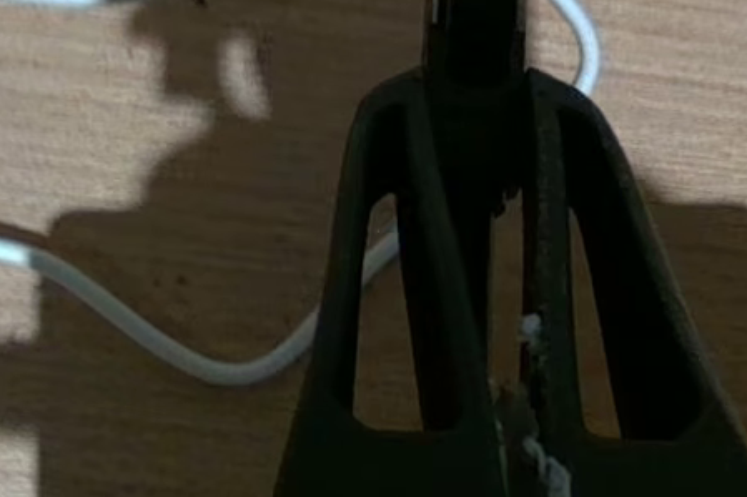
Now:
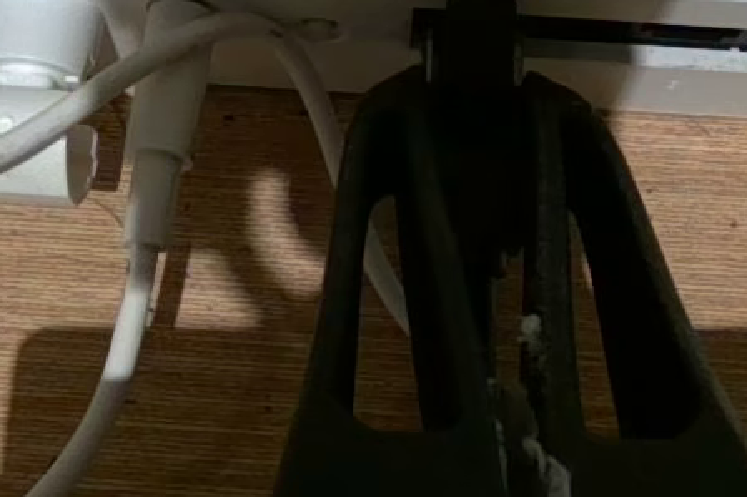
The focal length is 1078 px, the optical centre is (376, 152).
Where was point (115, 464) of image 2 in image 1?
out of view
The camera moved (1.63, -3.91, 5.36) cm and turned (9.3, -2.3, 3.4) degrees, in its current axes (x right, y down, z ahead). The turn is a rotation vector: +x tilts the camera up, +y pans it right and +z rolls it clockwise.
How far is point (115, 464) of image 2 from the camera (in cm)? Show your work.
Same point in image 1: out of view, so can't triangulate
Depth by eye ≈ 13.5 cm
